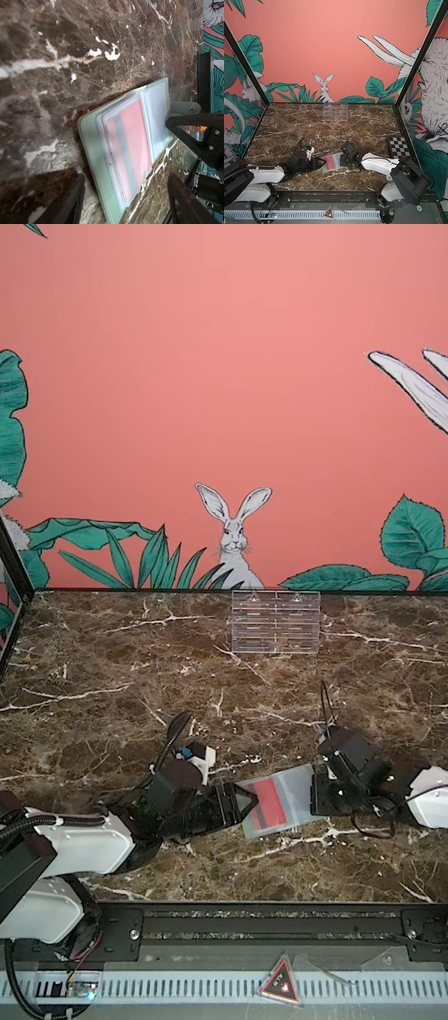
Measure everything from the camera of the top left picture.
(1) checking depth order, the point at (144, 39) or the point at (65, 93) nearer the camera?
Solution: point at (65, 93)
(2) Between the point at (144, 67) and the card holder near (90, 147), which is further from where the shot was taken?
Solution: point at (144, 67)
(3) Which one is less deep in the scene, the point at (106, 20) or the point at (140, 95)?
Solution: point at (106, 20)
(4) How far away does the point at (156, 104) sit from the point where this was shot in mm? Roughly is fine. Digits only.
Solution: 170
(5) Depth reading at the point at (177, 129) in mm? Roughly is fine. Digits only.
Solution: 182
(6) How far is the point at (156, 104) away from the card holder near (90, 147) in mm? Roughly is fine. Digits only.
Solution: 112
